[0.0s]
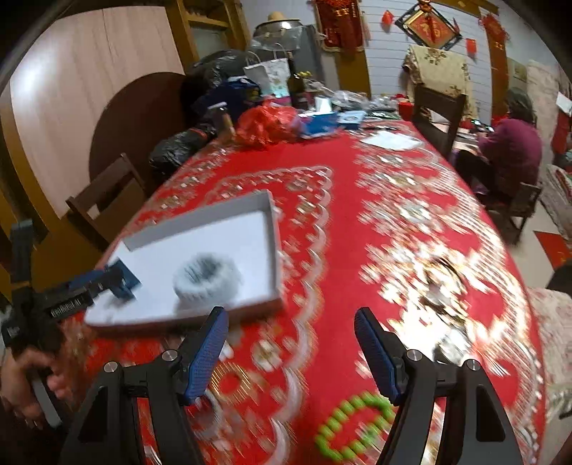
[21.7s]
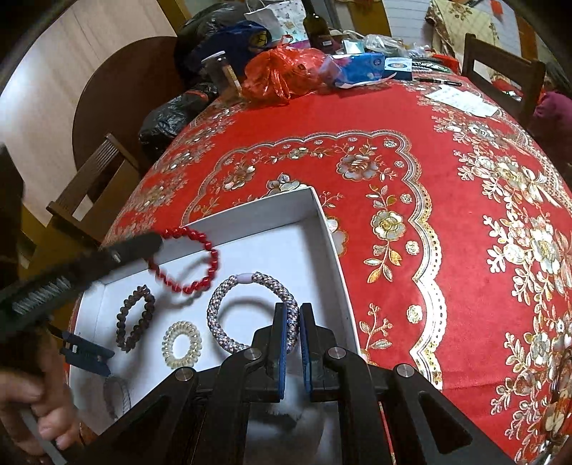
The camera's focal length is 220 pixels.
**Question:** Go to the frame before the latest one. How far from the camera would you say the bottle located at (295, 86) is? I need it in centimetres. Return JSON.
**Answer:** {"value_cm": 73.1}

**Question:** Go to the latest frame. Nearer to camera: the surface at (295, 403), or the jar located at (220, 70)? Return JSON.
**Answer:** {"value": "surface at (295, 403)"}

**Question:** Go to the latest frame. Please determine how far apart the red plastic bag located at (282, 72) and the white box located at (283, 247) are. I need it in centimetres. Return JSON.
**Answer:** {"value_cm": 43.4}

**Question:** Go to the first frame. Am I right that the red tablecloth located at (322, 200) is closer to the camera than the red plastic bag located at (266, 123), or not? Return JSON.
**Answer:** {"value": true}

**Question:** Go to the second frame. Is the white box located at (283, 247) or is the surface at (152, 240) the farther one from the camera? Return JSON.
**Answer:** {"value": "white box located at (283, 247)"}

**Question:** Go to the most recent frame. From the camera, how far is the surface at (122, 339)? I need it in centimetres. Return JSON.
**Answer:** {"value_cm": 18.2}

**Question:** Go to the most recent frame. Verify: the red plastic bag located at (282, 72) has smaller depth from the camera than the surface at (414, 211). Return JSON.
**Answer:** {"value": false}

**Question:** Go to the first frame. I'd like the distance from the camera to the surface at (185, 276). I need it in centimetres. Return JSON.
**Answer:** {"value_cm": 23.4}

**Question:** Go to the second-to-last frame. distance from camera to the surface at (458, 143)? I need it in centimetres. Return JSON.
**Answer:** {"value_cm": 116.6}

